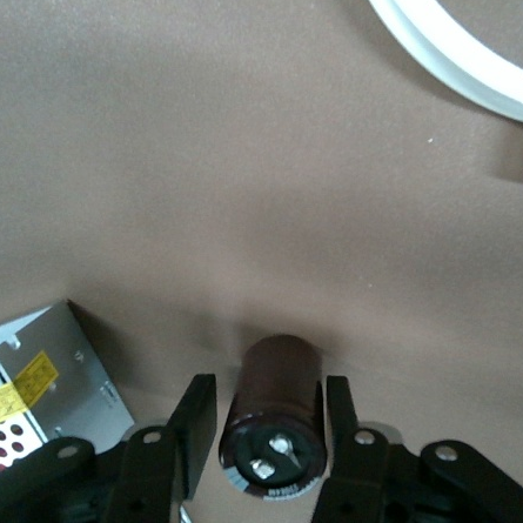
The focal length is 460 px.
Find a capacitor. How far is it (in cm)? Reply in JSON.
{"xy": [272, 451], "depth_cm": 12.4}
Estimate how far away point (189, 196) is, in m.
0.150
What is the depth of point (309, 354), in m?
0.156
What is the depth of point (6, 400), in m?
0.128
